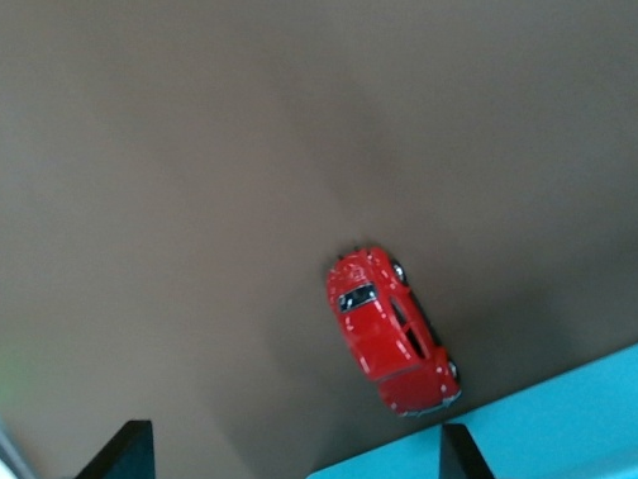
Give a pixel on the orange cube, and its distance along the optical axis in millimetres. No orange cube visible
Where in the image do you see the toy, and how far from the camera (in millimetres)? 390,347, 252 millimeters
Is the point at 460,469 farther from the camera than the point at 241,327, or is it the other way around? The point at 241,327
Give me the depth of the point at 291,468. Around 309 millimeters
